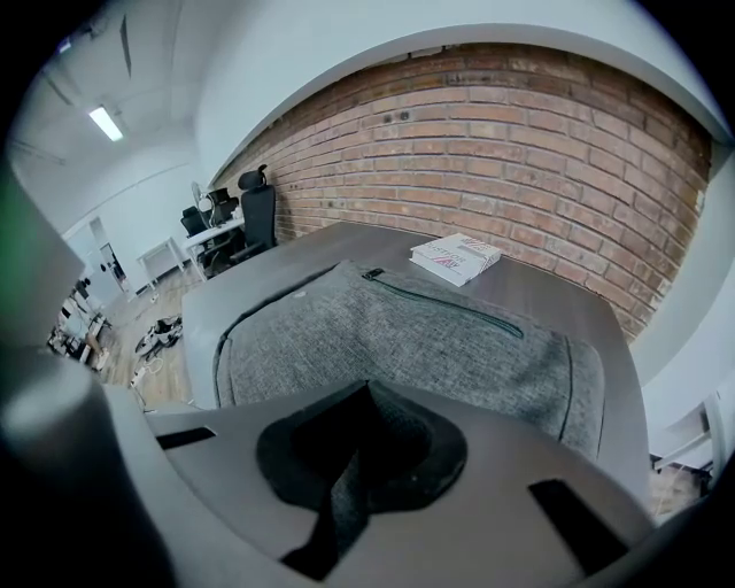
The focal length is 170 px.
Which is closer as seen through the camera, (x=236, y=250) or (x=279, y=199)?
(x=279, y=199)

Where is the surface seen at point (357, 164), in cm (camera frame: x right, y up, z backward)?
(-5.1, 57.2, -65.9)

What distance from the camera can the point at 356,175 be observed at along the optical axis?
690 mm

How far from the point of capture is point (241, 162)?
129.9 centimetres

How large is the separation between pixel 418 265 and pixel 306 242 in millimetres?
454

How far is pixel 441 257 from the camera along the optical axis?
42.7 centimetres

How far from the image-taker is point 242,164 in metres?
1.303

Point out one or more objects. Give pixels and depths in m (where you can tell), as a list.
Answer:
- book (455, 257): 0.422 m
- brick wall (516, 125)
- pocket zip (448, 303)

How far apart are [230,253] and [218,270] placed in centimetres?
19.1

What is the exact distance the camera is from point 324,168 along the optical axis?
30.41 inches

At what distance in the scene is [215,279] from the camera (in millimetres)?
492

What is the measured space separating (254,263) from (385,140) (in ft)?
2.196

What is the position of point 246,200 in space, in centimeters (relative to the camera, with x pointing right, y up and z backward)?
(-100.6, 77.5, -114.7)

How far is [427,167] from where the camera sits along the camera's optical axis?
0.503 metres

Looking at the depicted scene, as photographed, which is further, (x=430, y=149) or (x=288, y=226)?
(x=288, y=226)

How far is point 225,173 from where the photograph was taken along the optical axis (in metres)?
1.738

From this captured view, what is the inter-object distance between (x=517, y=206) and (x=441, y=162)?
0.277m
